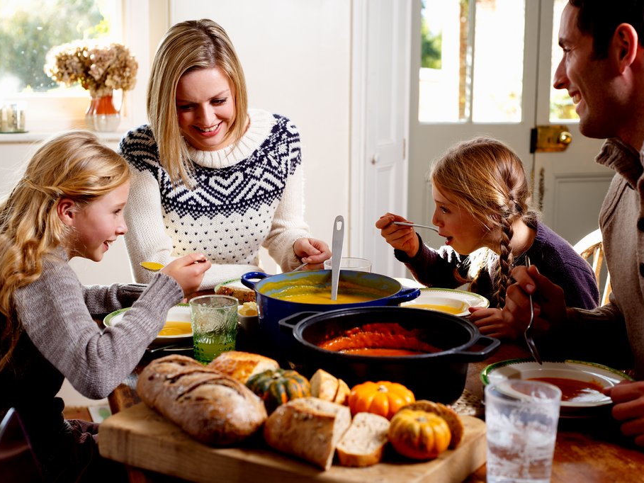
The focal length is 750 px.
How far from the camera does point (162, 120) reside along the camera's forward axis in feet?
6.72

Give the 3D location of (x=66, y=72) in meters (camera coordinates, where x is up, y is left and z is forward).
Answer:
(0.67, 1.02, 3.00)

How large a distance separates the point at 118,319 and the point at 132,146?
762 mm

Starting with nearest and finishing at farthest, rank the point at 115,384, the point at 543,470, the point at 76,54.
the point at 543,470 < the point at 115,384 < the point at 76,54

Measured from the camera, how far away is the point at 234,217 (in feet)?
7.39

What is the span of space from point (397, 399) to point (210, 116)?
1.34 metres

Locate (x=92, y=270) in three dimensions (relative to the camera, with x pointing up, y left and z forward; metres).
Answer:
(-0.12, 0.96, 3.13)

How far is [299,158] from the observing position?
237cm

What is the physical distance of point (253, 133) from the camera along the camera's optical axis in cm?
227

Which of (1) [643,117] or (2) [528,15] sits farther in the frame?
(2) [528,15]

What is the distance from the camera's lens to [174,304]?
1434 millimetres

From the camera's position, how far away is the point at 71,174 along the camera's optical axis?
4.93 feet

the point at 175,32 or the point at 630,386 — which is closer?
the point at 630,386

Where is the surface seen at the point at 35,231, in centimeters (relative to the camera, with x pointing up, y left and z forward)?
(2, 55, 145)

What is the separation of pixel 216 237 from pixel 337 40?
5.14 feet

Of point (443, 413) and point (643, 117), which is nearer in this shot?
point (443, 413)

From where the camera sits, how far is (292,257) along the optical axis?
2225 millimetres

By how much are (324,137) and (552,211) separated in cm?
142

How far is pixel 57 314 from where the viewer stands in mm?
1307

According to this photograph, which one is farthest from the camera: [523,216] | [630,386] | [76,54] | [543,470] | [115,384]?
[76,54]

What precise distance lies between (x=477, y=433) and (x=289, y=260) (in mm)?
1356

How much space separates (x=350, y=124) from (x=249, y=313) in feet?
7.39

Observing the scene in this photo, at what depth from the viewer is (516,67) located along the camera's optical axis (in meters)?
3.94
